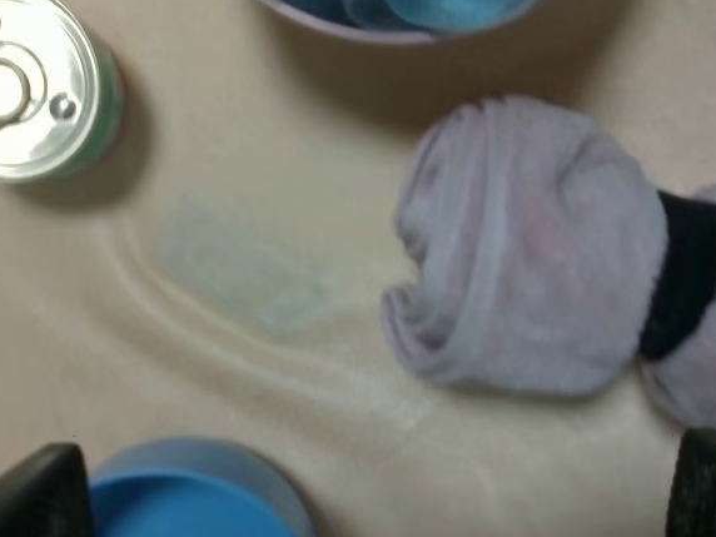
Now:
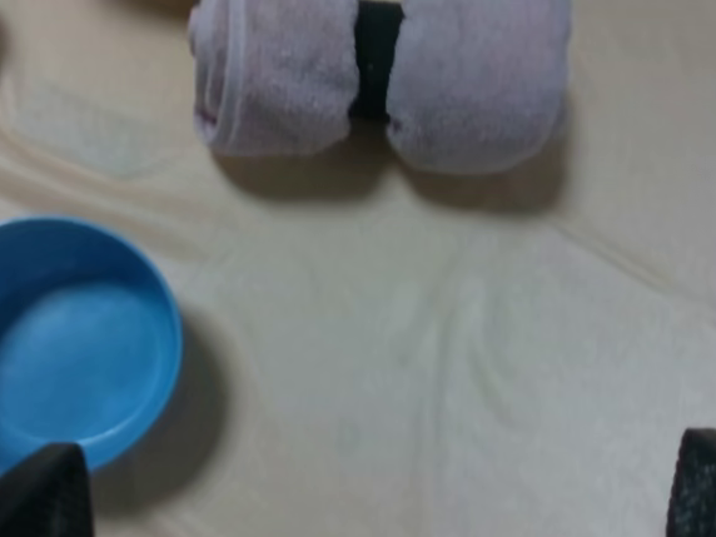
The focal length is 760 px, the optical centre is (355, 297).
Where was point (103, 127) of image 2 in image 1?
[262, 269]
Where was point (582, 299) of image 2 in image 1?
out of view
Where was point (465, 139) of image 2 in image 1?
out of view
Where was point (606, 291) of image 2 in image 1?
out of view
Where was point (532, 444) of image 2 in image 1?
out of view
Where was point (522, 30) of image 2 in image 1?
out of view
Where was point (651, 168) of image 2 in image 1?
out of view
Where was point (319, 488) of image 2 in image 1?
out of view
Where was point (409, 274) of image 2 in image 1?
[619, 510]
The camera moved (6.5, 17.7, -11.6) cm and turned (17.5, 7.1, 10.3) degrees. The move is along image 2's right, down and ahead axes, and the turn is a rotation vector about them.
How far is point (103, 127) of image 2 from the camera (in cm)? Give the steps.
Match in image 1: (262, 269)
Lens distortion: small
Without the rotation = (262, 269) rotated by (-17.5, -7.1, -10.3) degrees = (176, 535)
Shift in y = 535 - 127 = 408 px
Pixels from centre = 535 - 297 = 238 px
Depth = (focal length * move down - pixels from centre * move ahead) / shift = (760 * 17.7 - 238 * (-11.6)) / 408 = (13452 - (-2760.8)) / 408 = 16212.8 / 408 = 39.7 cm
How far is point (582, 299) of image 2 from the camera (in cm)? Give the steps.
Match in image 1: out of view, so can't triangulate
Depth: about 42.1 cm
